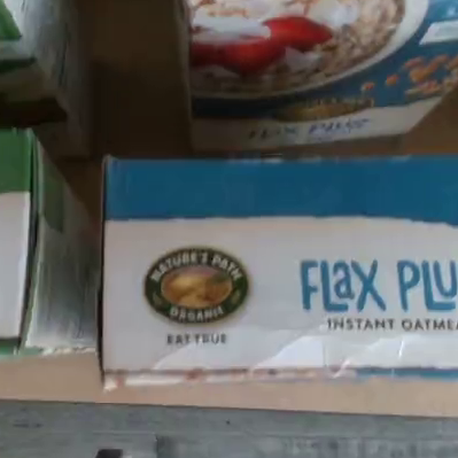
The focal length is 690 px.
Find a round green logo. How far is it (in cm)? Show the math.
Position in the image: (195, 285)
Opposite edges: (145, 285), (248, 285)
Size in pixels = 248 - 145 = 103 px
Real size ≈ 2.9 cm
Depth = focal length * real size / size in pixels = 690 * 2.9 / 103 = 19.4 cm
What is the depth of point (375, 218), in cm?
19.8
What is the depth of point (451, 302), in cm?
19.2
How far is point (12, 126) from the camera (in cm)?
33.7
